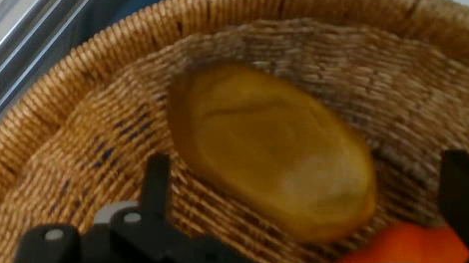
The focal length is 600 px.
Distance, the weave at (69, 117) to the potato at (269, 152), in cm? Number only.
8.0
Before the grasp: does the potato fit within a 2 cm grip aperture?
No
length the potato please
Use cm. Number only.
9.1
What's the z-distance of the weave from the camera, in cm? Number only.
23.8
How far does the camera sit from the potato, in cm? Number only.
21.8
